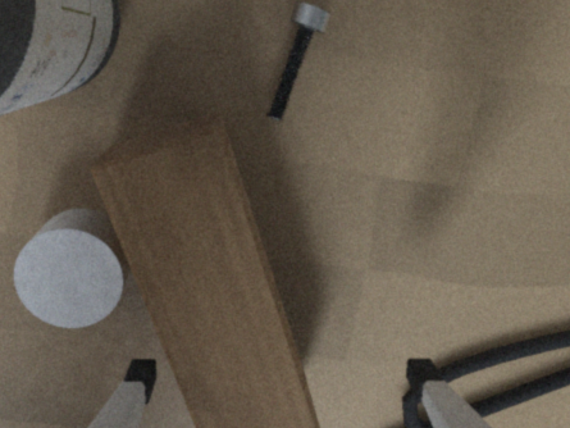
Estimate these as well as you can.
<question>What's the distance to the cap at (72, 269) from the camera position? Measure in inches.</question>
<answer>~7.0 in</answer>
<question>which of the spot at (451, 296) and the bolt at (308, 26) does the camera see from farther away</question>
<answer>the spot at (451, 296)</answer>
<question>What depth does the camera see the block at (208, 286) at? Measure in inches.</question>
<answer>~6.6 in</answer>
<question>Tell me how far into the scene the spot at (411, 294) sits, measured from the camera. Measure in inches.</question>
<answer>~8.6 in</answer>
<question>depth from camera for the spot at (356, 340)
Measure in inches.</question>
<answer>~8.7 in</answer>
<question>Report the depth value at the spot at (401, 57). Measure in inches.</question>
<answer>~7.7 in</answer>
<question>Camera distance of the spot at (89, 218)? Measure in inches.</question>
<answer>~7.4 in</answer>
